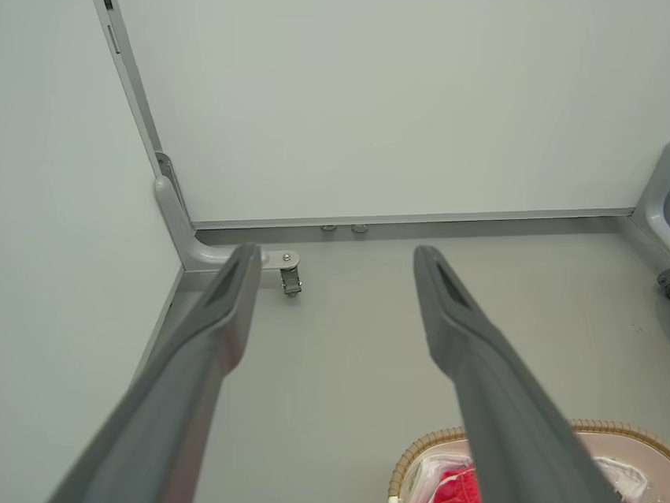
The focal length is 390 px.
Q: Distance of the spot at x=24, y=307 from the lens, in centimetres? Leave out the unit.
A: 34.4
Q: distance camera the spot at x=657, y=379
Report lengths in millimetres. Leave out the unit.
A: 603
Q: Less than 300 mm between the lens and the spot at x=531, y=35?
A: no
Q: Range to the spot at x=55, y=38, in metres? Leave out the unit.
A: 0.409
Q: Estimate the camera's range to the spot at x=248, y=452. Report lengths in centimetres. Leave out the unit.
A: 54.0
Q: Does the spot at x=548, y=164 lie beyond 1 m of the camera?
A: no
